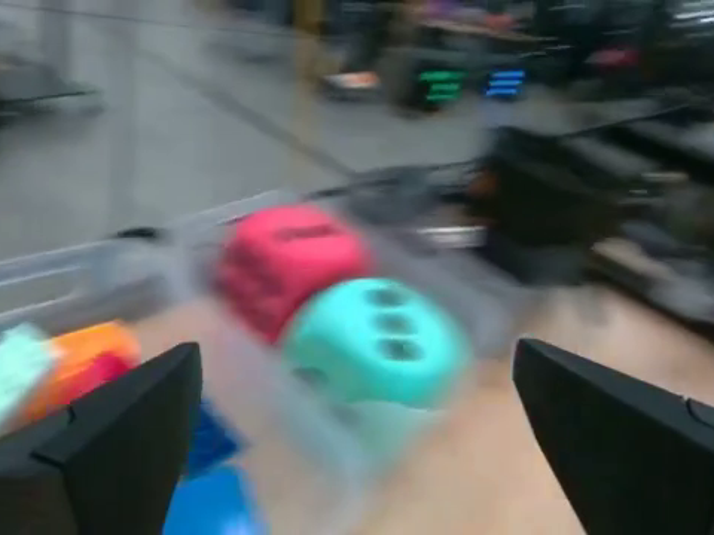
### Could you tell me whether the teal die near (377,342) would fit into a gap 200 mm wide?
Yes.

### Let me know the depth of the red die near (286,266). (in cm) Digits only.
30.4

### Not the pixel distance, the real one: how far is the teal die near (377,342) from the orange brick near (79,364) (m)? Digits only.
0.163

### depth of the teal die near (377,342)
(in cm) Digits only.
25.6

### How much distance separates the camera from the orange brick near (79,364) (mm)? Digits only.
265

